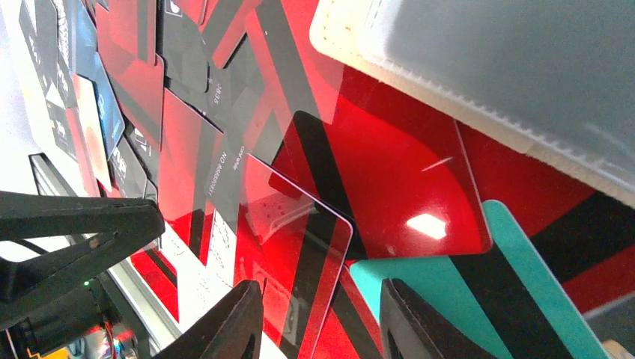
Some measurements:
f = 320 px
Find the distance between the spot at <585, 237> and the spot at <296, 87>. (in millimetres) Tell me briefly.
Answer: About 81mm apart.
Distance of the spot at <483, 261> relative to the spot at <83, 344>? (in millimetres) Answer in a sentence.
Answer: They're about 407mm apart.
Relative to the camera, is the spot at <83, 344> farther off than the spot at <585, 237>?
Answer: Yes.
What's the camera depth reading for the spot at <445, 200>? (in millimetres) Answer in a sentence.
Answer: It's about 79mm away.
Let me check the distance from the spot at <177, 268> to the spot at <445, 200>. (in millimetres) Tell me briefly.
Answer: Best guess: 190mm.
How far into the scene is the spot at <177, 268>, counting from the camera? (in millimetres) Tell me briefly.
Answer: Approximately 211mm.
